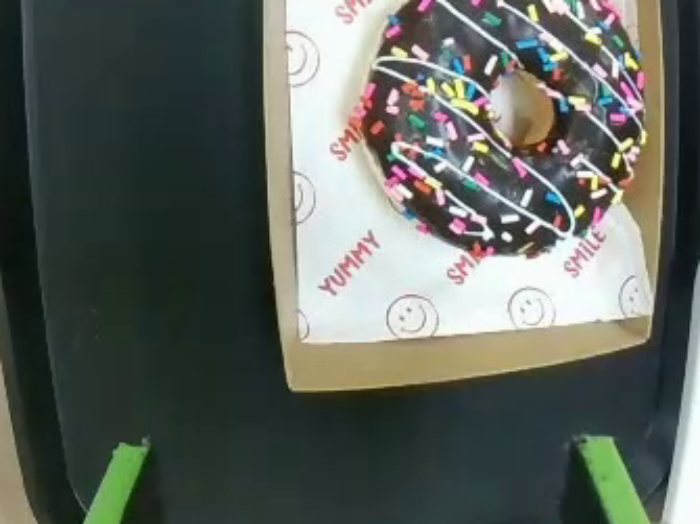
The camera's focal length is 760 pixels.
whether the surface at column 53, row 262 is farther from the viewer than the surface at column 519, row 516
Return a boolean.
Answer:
False
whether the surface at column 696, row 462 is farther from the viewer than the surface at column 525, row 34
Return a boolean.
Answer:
True
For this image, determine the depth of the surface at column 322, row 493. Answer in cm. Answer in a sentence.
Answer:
Along the camera's viewing axis, the surface at column 322, row 493 is 27.4 cm out.
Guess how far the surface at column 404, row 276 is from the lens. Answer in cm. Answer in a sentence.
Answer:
The surface at column 404, row 276 is at a depth of 25.4 cm.
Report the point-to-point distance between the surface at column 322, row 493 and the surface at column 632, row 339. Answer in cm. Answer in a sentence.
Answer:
A string stretched from the surface at column 322, row 493 to the surface at column 632, row 339 would measure 12.7 cm.
